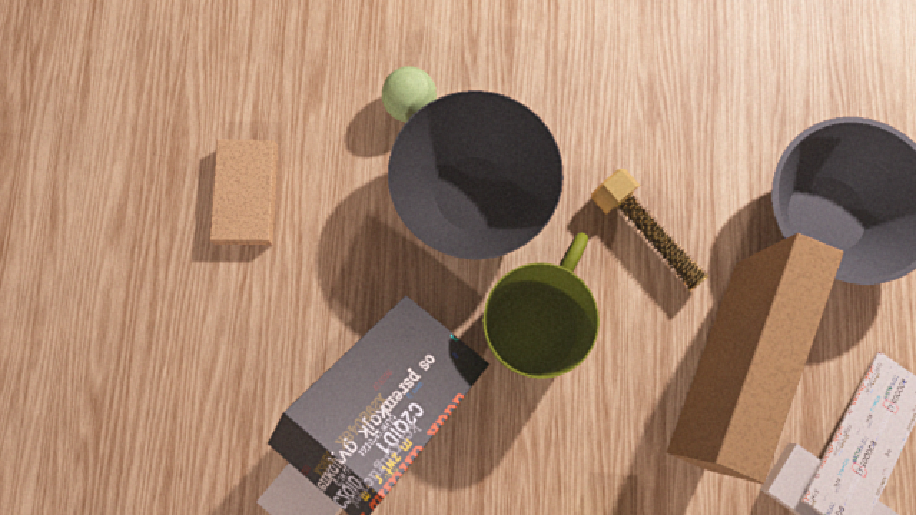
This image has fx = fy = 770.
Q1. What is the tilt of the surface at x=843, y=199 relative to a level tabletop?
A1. Approx. 0°

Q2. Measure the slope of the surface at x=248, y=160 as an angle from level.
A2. Approx. 0°

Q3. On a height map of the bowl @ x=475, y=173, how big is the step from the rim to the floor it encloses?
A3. Approx. 55 millimetres

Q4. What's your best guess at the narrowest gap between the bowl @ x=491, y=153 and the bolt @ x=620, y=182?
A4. Approx. 39 millimetres

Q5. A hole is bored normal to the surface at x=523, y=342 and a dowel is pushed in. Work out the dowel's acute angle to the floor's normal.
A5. Approx. 0°

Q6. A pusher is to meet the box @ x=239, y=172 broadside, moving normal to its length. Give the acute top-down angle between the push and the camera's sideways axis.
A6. Approx. 2°

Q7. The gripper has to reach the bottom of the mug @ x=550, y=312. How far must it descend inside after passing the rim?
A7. Approx. 66 millimetres

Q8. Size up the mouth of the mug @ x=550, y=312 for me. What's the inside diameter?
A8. Approx. 76 millimetres

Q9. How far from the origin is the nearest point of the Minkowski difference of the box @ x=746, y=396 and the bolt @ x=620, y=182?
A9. Approx. 20 millimetres

